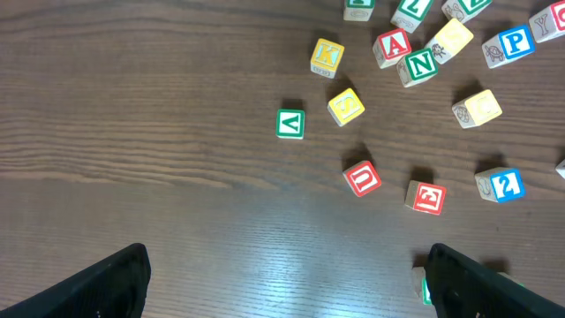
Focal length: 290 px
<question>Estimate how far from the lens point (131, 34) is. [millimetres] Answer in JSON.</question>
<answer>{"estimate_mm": 372}</answer>
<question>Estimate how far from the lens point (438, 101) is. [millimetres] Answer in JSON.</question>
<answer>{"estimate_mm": 336}</answer>
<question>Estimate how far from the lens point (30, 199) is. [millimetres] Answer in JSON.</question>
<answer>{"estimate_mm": 384}</answer>
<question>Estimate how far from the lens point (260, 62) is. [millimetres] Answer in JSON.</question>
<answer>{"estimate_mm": 356}</answer>
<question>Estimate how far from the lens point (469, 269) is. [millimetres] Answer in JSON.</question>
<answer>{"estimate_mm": 73}</answer>
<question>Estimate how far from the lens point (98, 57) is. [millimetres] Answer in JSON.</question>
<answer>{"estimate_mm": 376}</answer>
